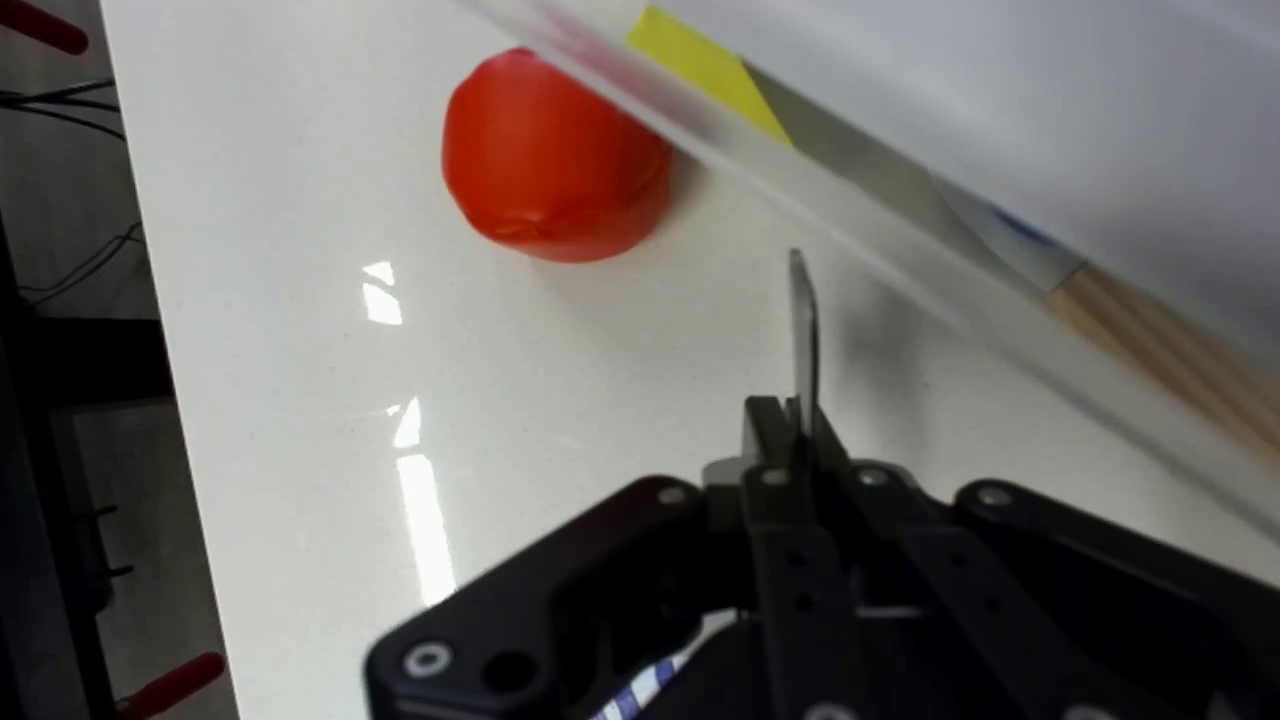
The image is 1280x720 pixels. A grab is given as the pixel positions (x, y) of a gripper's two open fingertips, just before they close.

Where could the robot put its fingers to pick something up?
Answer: [[561, 296], [579, 47]]

